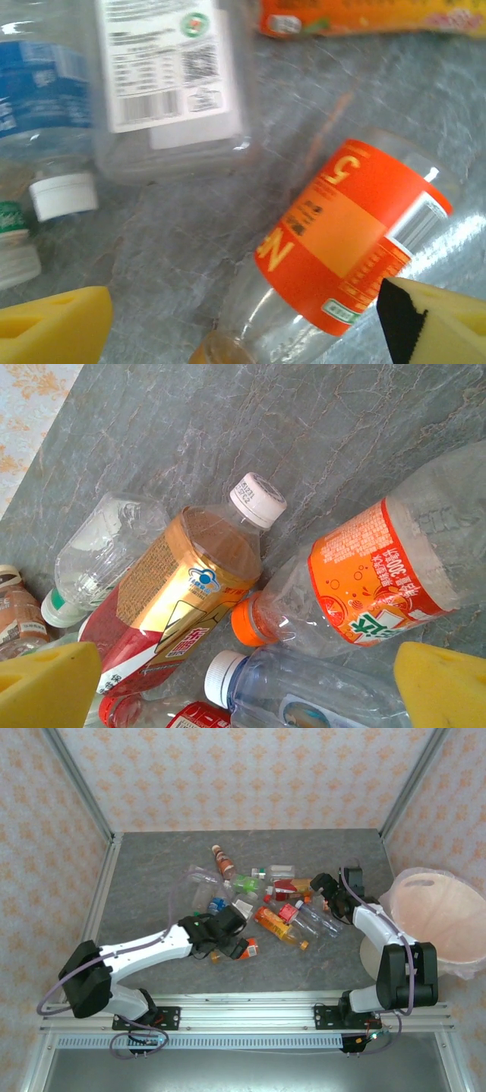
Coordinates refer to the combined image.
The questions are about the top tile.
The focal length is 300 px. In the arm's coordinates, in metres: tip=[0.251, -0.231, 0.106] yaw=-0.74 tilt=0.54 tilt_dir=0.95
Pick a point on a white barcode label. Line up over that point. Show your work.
White barcode label: pixel (167, 75)
Going straight down, the gripper lands at: (252, 262)
Gap right in the picture ≈ -0.039 m
Gap up in the picture ≈ 0.092 m
Picture right, in the arm's axes = (cos(yaw), sin(yaw)) = (cos(-0.74), sin(-0.74)) = (0.738, -0.674)
Picture up, in the arm's axes = (-sin(yaw), cos(yaw)) = (0.674, 0.738)
Move = gap right * picture right + gap up * picture up = -0.039 * (0.738, -0.674) + 0.092 * (0.674, 0.738) = (0.033, 0.094) m
Goal = tip + move = (0.251, -0.231) + (0.033, 0.094) = (0.284, -0.137) m
Length of the move = sqrt(0.033^2 + 0.094^2) = 0.100 m
Lined up already (within 0.02 m)? 0.100 >= 0.02, so no
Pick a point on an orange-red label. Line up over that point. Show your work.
Orange-red label: pixel (357, 235)
Going straight down, the gripper lands at: (252, 262)
Gap right in the picture ≈ 0.045 m
Gap up in the picture ≈ 0.014 m
Picture right, in the arm's axes = (cos(yaw), sin(yaw)) = (cos(-0.74), sin(-0.74)) = (0.738, -0.674)
Picture up, in the arm's axes = (-sin(yaw), cos(yaw)) = (0.674, 0.738)
Move = gap right * picture right + gap up * picture up = 0.045 * (0.738, -0.674) + 0.014 * (0.674, 0.738) = (0.043, -0.020) m
Goal = tip + move = (0.251, -0.231) + (0.043, -0.020) = (0.294, -0.251) m
Length of the move = sqrt(0.043^2 + (-0.020)^2) = 0.047 m
Lined up already (within 0.02 m)? 0.047 >= 0.02, so no
